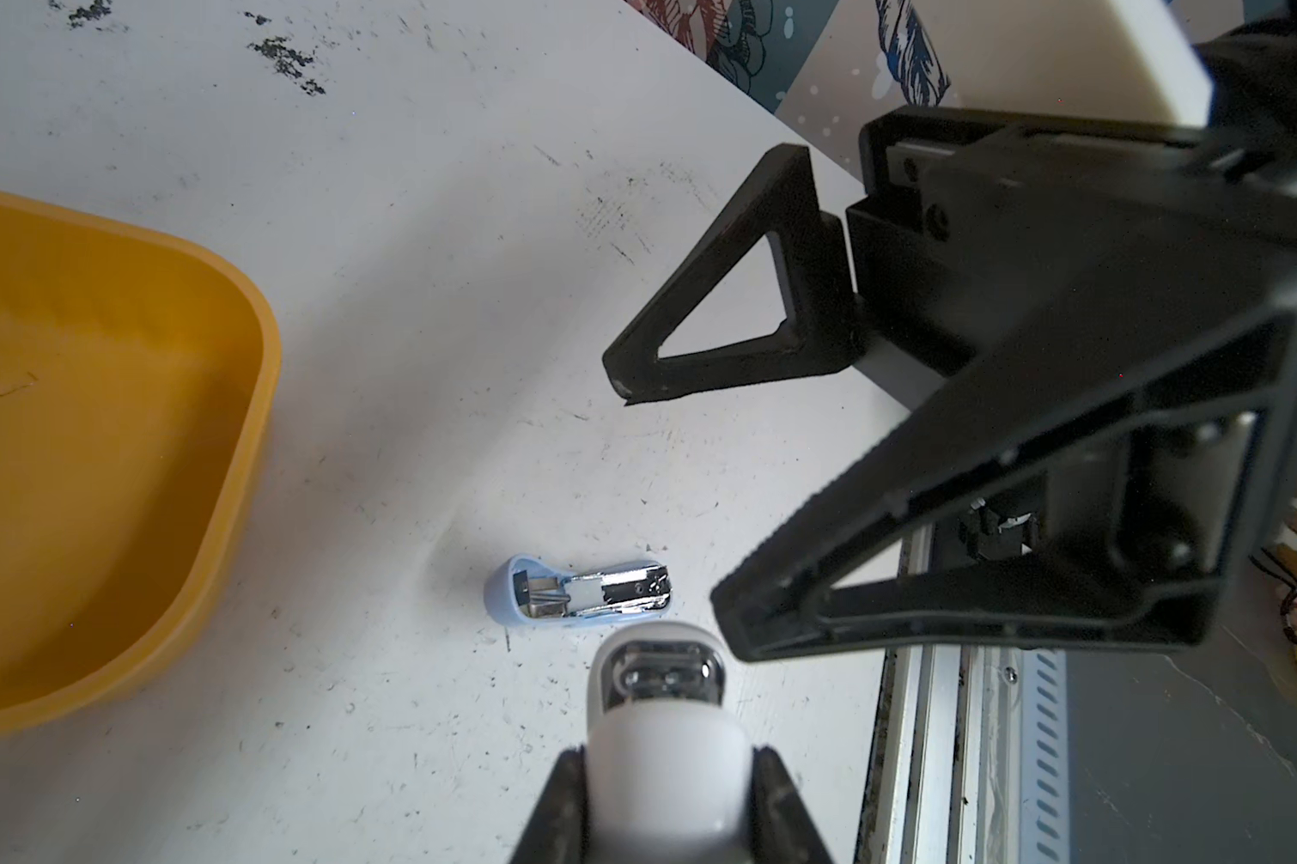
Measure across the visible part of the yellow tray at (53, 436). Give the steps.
True size ≈ 16.4 cm
Edge pixels: (62, 209), (62, 714)
Size in pixels = 714 − 209 = 505 px
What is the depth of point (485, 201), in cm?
37.3
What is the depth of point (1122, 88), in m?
0.10
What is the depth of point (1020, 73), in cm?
11.1
